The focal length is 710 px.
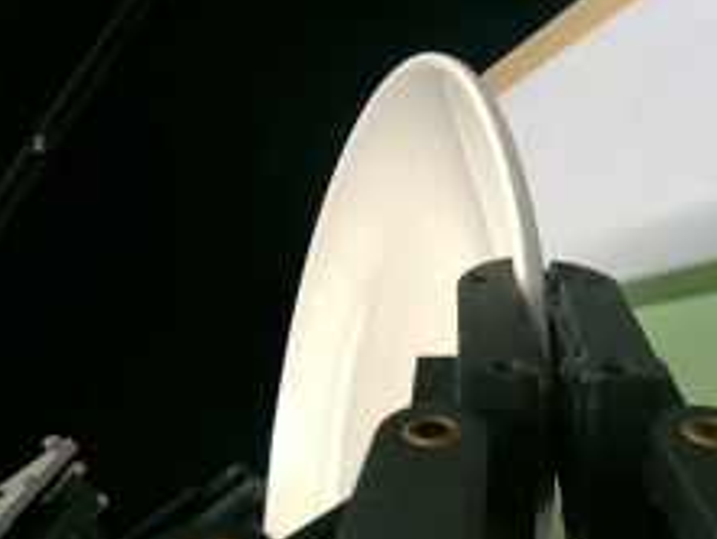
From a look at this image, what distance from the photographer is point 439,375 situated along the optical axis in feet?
0.30

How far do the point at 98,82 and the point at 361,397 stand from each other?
4.085 ft

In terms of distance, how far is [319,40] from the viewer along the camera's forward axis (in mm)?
1496

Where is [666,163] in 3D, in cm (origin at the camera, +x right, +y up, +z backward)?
(14.5, 5.0, -31.4)

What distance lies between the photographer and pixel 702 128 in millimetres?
301

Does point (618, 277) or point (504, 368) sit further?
point (618, 277)

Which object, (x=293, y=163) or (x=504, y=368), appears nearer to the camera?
(x=504, y=368)

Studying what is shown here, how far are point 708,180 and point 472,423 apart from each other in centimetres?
25.4

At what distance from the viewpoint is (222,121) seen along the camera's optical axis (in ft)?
4.65

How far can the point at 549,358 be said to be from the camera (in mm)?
90

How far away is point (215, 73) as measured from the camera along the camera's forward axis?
141.7 centimetres

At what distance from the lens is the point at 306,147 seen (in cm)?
147.1

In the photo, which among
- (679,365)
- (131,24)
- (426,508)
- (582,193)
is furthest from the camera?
(131,24)

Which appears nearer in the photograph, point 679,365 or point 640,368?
point 640,368

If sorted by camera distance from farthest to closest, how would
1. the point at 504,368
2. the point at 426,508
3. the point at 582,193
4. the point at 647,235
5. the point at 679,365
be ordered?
1. the point at 582,193
2. the point at 647,235
3. the point at 679,365
4. the point at 504,368
5. the point at 426,508

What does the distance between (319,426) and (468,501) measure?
0.20 metres

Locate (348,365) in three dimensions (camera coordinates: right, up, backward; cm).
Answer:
(-0.2, -3.4, -25.2)

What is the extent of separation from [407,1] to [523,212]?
5.157 feet

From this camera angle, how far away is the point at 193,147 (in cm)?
139.4

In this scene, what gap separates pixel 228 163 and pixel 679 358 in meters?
1.25

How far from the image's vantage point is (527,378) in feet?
0.25

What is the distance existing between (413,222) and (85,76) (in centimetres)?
125.7

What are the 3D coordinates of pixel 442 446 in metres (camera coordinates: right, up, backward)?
(0.008, -0.017, -0.069)
